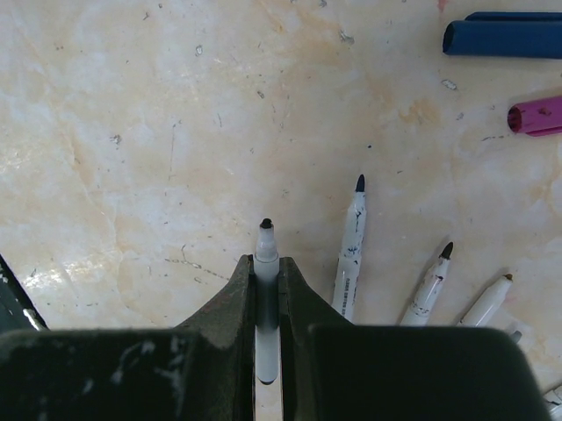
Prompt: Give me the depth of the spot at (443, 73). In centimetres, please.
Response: roughly 12.8 cm

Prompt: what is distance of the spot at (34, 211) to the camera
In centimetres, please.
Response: roughly 16.1 cm

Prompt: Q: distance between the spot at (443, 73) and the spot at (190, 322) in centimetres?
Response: roughly 12.3 cm

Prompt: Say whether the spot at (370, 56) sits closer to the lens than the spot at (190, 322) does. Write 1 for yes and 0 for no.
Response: 0

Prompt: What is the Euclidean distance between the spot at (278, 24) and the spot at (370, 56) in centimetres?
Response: roughly 3.6 cm

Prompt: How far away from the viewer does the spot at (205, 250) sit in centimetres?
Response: roughly 16.2 cm

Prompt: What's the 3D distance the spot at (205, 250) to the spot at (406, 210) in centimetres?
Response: roughly 9.2 cm

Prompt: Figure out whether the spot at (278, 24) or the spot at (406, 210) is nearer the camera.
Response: the spot at (278, 24)

